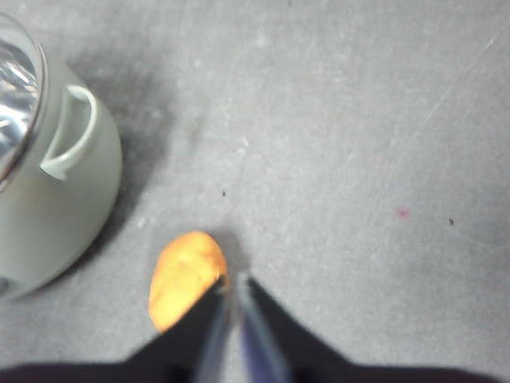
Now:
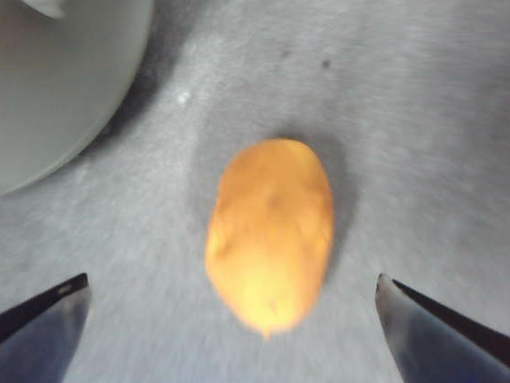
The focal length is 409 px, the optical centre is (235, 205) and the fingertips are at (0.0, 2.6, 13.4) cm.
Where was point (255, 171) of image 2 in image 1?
[176, 249]
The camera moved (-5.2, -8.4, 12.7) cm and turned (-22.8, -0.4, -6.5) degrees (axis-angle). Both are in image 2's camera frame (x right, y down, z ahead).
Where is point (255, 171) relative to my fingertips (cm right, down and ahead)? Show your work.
In image 1: (176, 249)
Lens distortion: small
Corrected for the turn = (176, 249) rotated by (22.8, 0.4, 6.5) degrees = (181, 76)
Parallax in y = 76 − 171 = -95 px
Pixels from centre = 76 − 205 = -129 px
Depth = (focal length × move down − pixels from centre × move ahead) ÷ parallax = (409 × (-8.4) − (-129) × 12.7) ÷ (-95) = (-3435.6 − (-1638.3)) ÷ (-95) = -1797.3 ÷ (-95) = 18.9 cm
Right of the camera = (x − centre x) × depth ÷ focal length = (255 − 235) × 18.9 ÷ 409 = 0.9 cm
Down from the camera = (y − centre y) × depth ÷ focal length = (171 − 205) × 18.9 ÷ 409 = -1.6 cm
Offset = (right, down, depth) − fingertips = (0.9, -1.6, 18.9) − (0.0, 2.6, 13.4) = (0.9, -4.2, 5.5) cm
Would closing now pinch that exact spot? no
